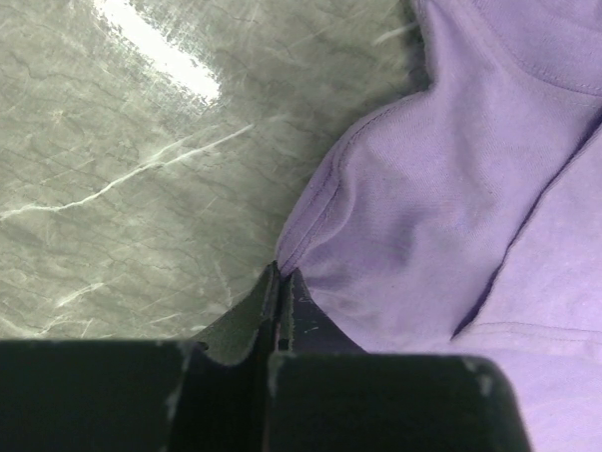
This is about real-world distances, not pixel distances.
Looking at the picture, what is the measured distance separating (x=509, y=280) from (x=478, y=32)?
0.11 m

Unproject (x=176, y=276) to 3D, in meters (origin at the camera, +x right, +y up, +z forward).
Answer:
(-0.055, -0.022, 0.171)

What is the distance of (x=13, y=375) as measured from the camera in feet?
0.10

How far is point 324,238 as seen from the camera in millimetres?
156

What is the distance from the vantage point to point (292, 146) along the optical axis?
142 millimetres

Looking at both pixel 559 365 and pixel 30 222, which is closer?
pixel 30 222

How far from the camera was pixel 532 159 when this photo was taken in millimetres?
147

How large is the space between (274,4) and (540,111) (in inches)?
3.91

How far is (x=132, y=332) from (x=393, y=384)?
185 millimetres

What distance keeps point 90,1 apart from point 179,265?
9.9 cm

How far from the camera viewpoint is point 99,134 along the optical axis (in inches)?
5.38

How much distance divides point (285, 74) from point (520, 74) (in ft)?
0.26

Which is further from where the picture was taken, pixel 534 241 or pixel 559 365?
pixel 559 365

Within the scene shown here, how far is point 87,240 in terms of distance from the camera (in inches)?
6.28

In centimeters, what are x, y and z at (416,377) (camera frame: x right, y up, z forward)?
(0.9, -1.2, 3.2)

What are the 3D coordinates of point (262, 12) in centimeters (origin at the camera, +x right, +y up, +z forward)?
(-1.2, 6.5, 11.9)

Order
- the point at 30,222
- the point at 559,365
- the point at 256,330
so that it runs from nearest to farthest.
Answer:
the point at 256,330
the point at 30,222
the point at 559,365

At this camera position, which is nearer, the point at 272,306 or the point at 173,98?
the point at 272,306

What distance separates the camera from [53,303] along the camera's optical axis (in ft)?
0.58

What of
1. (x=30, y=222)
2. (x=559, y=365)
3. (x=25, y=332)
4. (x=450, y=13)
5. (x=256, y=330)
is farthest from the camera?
(x=559, y=365)

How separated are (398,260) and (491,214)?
0.136ft

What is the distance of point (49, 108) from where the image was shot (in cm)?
13.1

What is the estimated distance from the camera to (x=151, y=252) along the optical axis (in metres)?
0.16
